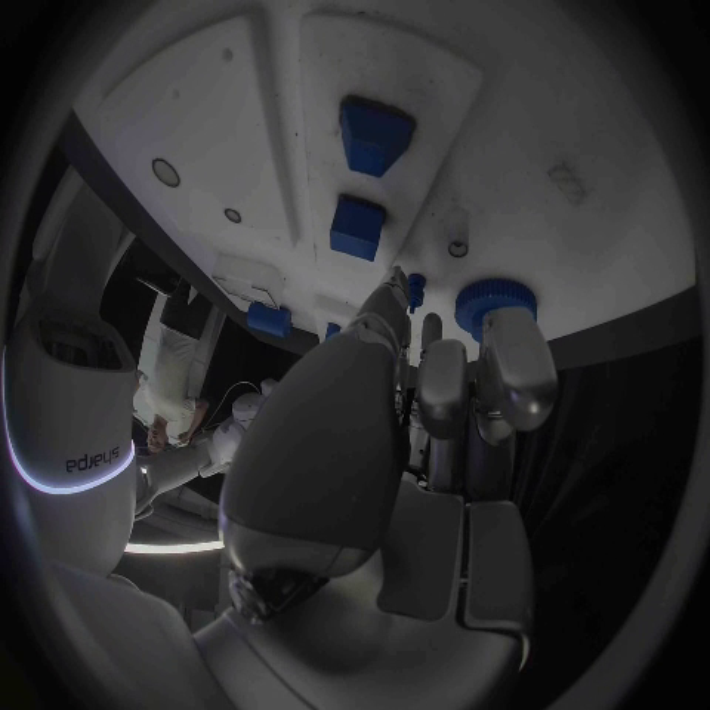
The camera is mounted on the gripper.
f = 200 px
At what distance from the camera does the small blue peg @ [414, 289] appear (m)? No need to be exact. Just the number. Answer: 0.13
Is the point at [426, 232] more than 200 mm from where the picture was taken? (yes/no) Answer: no
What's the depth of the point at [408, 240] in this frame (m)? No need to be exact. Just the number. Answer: 0.10
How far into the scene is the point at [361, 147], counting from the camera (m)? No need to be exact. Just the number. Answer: 0.04
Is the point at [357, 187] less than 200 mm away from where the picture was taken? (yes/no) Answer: yes
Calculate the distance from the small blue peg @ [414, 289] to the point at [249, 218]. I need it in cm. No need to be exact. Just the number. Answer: 11
